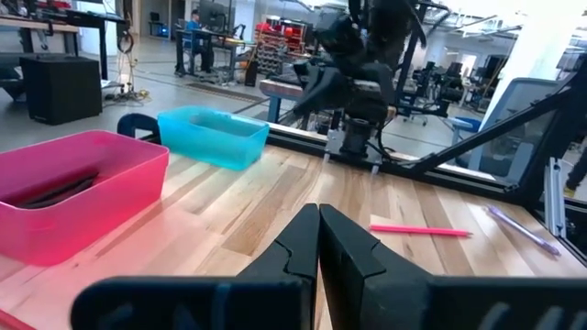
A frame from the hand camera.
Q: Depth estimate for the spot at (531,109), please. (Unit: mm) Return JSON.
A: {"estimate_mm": 543}
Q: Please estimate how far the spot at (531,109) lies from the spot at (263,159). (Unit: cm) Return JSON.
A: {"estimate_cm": 51.2}
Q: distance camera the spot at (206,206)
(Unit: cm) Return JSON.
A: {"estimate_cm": 40.9}
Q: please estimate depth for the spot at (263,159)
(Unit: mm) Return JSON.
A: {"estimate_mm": 602}
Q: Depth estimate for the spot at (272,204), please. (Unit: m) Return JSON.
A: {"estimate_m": 0.445}
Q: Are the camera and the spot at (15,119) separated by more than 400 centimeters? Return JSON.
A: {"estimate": false}
